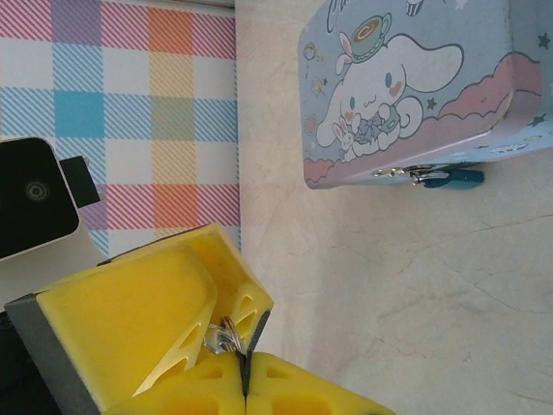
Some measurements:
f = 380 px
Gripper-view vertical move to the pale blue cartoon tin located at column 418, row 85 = Up
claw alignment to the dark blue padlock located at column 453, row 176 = Right 129 mm, up 1 mm
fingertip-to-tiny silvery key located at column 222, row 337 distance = 11 mm
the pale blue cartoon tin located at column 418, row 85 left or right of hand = Right
